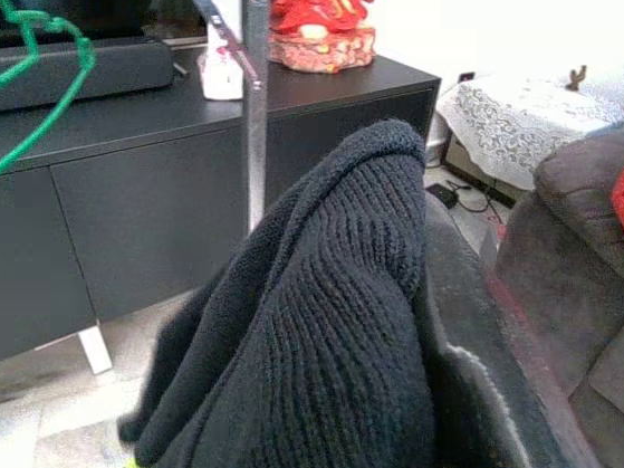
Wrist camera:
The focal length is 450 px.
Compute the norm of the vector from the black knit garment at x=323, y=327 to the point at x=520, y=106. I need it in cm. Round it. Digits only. 154
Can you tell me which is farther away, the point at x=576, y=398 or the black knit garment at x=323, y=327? point at x=576, y=398
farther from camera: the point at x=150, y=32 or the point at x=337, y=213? point at x=150, y=32
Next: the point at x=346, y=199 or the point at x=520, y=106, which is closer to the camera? point at x=346, y=199
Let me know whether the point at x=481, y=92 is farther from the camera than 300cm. No.
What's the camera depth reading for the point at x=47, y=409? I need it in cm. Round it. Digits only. 86
